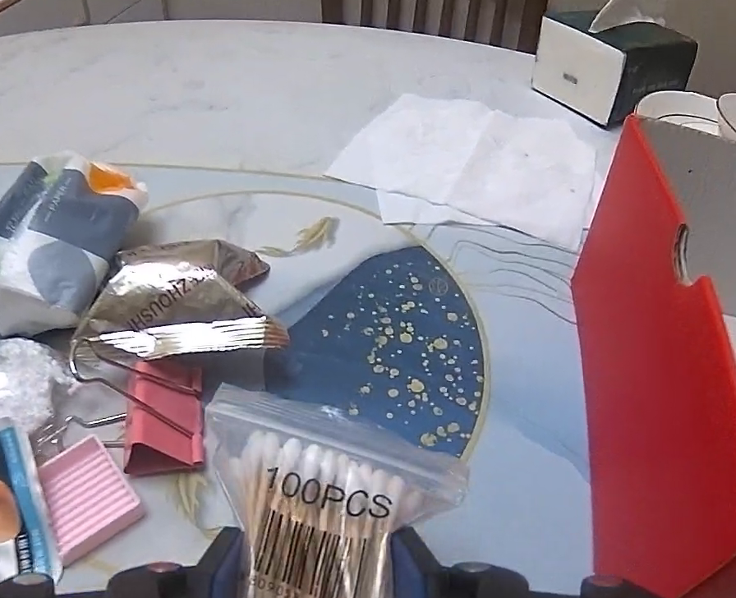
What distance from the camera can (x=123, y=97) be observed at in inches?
19.26

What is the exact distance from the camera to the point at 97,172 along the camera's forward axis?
302 millimetres

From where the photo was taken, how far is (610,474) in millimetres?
224

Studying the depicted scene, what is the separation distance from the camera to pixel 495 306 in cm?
31.7

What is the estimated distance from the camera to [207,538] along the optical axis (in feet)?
0.71

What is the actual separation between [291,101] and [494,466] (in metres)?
0.34

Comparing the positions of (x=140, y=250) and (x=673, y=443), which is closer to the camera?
(x=673, y=443)

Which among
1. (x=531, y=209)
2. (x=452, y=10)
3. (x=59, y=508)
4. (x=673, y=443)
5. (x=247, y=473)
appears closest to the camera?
(x=247, y=473)

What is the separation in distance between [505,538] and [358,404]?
87 millimetres

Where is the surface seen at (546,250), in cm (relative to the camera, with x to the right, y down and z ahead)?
(10.6, -3.1, 35.5)

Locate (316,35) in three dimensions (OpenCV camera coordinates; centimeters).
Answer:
(-4.7, -27.3, 58.8)

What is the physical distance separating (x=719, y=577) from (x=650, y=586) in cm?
3.9

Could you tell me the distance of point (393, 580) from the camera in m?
0.12

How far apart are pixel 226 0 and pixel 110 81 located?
839 millimetres

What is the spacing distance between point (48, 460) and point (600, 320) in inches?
10.07

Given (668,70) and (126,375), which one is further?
(668,70)

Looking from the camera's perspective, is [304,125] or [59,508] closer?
[59,508]

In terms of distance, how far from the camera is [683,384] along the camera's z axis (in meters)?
0.18

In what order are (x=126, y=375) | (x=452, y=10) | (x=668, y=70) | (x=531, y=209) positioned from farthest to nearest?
(x=452, y=10) > (x=668, y=70) > (x=531, y=209) > (x=126, y=375)

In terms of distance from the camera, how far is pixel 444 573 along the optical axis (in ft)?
0.33

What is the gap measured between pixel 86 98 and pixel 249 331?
0.37m

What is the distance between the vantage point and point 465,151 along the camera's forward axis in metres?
0.42

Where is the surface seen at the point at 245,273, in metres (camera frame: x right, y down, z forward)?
(-0.062, -0.014, 0.309)
